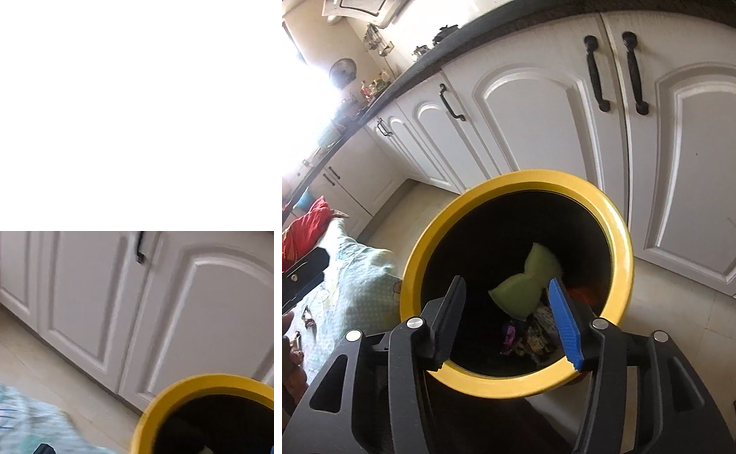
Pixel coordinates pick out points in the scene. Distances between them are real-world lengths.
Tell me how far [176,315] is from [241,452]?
1.045 feet

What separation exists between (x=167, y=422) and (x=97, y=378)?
588 mm

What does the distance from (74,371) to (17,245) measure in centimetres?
52.6

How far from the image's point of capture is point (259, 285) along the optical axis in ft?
1.43

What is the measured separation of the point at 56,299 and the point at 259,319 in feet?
2.00

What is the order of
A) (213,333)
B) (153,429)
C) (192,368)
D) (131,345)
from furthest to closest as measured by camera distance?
1. (131,345)
2. (192,368)
3. (213,333)
4. (153,429)

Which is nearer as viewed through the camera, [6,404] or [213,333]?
[6,404]

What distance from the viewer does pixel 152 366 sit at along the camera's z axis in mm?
679

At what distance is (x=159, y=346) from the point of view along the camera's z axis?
0.64m

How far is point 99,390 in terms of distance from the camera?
0.94 m

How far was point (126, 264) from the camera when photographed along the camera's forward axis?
1.962ft

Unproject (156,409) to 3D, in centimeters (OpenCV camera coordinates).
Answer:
(2.0, 7.1, 27.2)

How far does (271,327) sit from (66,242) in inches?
22.27

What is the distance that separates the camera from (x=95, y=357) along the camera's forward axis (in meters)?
0.81

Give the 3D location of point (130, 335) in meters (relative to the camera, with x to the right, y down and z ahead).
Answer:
(-0.016, -0.017, 0.681)

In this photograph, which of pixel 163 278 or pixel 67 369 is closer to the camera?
pixel 163 278

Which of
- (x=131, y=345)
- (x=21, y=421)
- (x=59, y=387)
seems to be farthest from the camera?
(x=59, y=387)

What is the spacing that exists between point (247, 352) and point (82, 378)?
0.65 metres

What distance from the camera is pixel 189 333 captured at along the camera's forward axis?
0.57 meters

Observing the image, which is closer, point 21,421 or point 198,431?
point 21,421

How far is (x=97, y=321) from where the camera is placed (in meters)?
0.74

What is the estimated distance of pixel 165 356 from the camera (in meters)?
0.64

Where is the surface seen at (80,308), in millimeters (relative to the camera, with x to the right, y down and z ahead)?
(-165, -101, 759)
